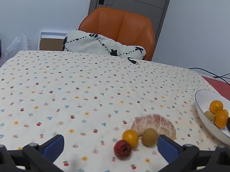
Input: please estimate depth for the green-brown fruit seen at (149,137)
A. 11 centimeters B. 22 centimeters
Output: B
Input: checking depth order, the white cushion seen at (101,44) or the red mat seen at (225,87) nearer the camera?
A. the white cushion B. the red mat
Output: B
